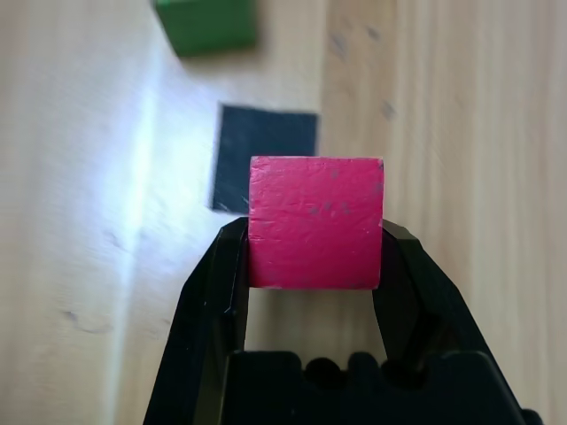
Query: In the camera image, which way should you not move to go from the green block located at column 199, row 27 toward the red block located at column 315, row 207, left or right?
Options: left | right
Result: left
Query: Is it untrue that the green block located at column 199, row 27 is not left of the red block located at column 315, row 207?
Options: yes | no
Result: yes
